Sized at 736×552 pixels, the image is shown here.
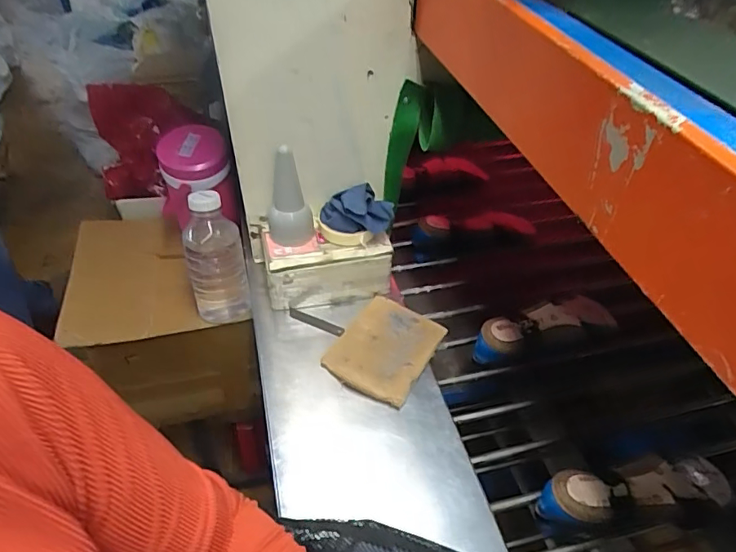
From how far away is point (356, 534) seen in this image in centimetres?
51.4

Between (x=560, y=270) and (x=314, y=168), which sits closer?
(x=314, y=168)

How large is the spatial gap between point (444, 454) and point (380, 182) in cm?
45.7

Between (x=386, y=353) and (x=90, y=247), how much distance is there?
2.372 ft

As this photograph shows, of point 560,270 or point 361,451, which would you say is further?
point 560,270

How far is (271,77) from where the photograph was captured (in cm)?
69.2

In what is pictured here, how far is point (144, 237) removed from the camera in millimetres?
1075

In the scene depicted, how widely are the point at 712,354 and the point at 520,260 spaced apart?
2.396 feet

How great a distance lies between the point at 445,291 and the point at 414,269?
8.2 cm

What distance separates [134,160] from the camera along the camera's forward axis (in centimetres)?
105.0

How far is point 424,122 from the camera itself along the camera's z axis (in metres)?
0.753

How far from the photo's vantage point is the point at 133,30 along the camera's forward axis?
2.344 metres

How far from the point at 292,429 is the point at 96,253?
0.682 meters

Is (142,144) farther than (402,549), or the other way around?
(142,144)

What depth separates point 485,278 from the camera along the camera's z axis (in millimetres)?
1026

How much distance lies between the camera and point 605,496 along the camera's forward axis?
592 millimetres

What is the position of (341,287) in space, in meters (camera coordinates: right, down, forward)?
(-0.042, 0.017, 0.810)

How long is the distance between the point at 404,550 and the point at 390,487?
4.14 inches

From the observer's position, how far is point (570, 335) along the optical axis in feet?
2.573

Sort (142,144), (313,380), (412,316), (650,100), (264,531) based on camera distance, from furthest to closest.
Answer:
(142,144) > (412,316) > (313,380) > (264,531) > (650,100)

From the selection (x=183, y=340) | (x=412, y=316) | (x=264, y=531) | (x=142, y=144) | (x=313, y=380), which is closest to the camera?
(x=264, y=531)

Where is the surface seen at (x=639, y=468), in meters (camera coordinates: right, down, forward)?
(0.335, 0.237, 0.633)

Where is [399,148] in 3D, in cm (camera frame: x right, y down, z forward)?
(5.0, -20.3, 81.4)
